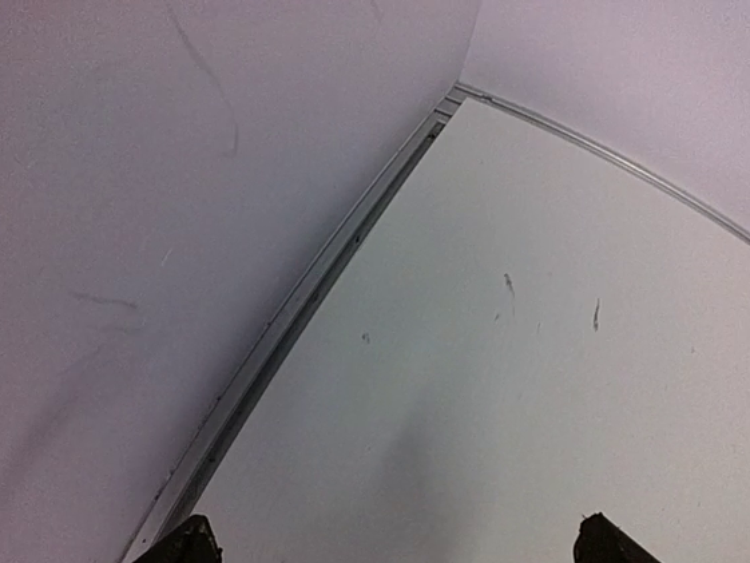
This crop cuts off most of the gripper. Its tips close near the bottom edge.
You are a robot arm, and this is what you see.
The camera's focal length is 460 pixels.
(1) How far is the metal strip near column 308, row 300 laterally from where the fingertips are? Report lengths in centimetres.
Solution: left by 5.4 centimeters
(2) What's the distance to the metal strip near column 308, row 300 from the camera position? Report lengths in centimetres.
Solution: approx. 25.4 centimeters
